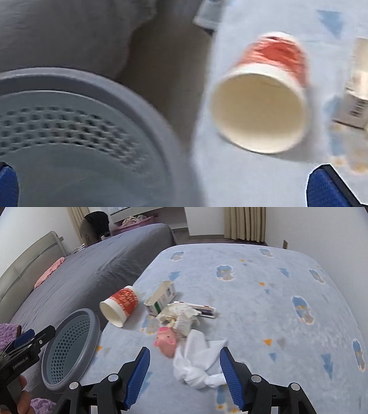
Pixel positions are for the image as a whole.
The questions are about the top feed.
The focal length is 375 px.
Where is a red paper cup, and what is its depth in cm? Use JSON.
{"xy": [264, 91], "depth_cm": 24.6}
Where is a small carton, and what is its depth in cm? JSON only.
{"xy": [361, 81], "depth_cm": 27.7}
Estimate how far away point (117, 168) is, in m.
0.35
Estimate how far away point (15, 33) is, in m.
0.43
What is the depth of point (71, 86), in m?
0.31
